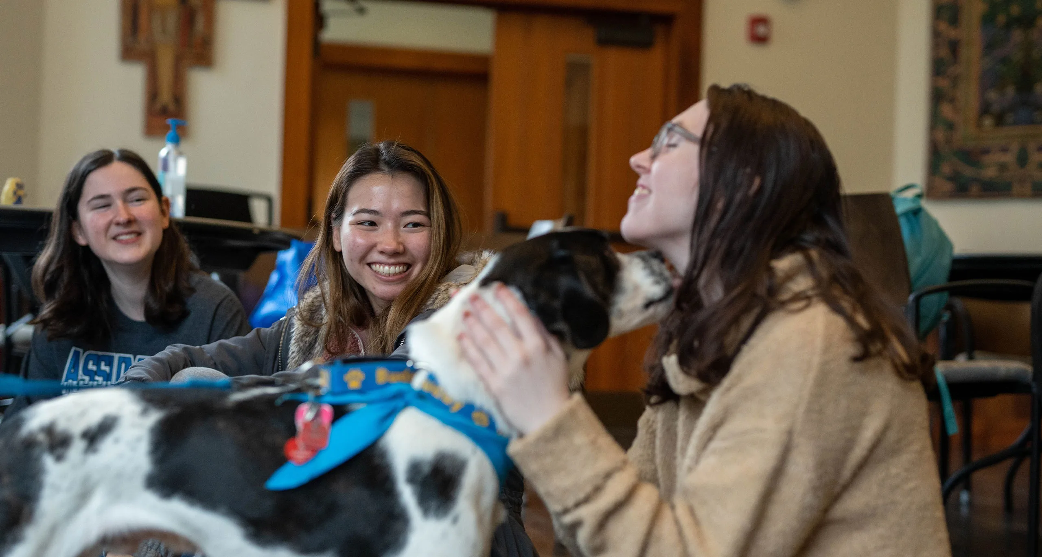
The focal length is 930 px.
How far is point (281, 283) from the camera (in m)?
2.70
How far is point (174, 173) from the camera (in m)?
3.36
